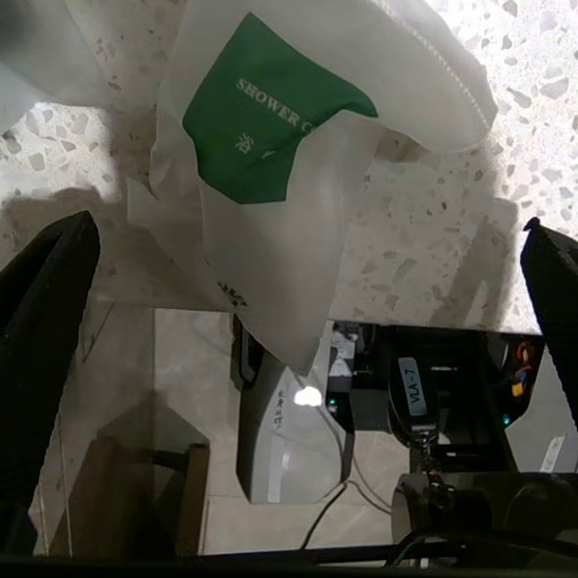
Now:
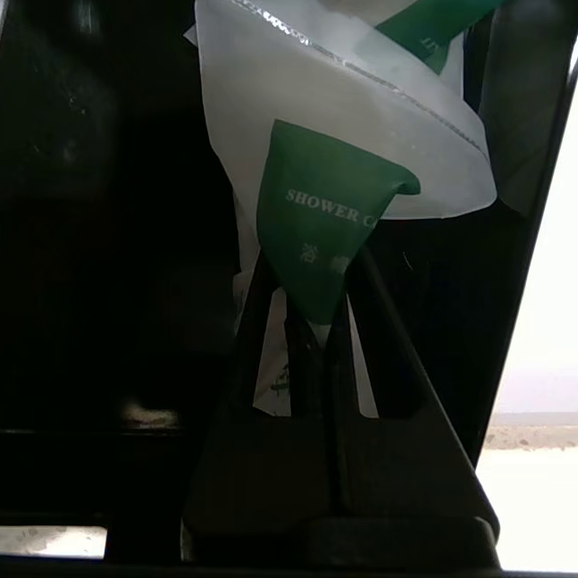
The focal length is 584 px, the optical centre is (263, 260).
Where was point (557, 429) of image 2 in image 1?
out of view
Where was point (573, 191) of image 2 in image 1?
out of view
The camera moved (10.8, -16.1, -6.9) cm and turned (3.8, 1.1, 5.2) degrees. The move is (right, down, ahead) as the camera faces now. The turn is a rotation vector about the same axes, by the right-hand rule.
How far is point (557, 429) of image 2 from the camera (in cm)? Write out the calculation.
Same point in image 1: out of view, so can't triangulate
Depth by eye ≈ 18.9 cm
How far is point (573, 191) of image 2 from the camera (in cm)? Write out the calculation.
Same point in image 1: out of view, so can't triangulate
Depth by eye ≈ 15.6 cm
